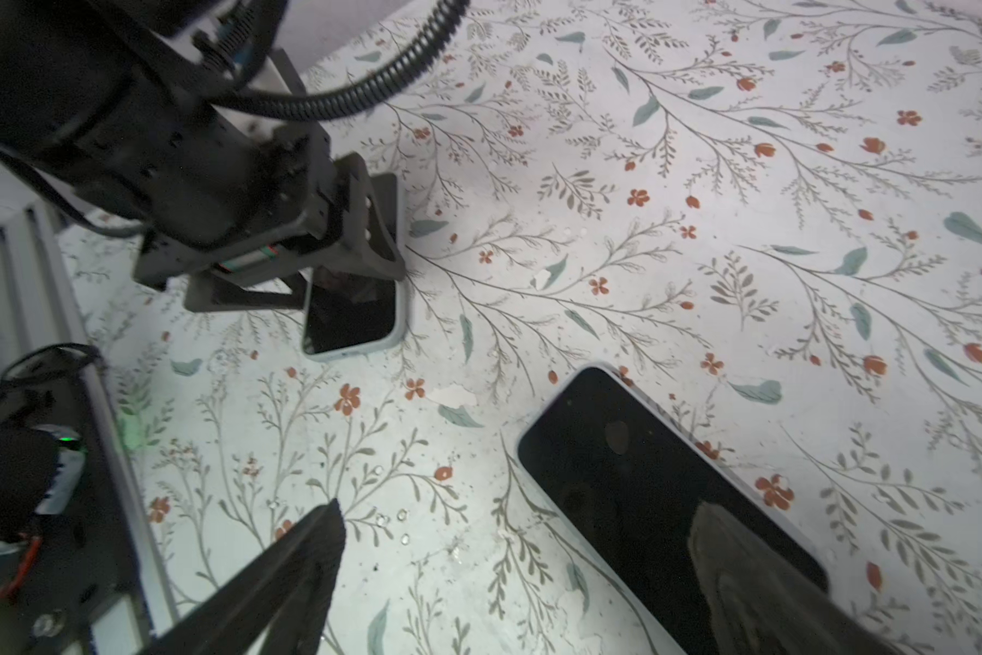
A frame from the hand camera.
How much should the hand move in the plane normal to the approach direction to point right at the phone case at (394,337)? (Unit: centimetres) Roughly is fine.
left: 9 centimetres, down: 3 centimetres

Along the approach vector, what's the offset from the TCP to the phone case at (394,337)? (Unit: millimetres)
about 157 millimetres

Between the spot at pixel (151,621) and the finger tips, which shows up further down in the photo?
the spot at pixel (151,621)

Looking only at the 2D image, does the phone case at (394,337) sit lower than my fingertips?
no

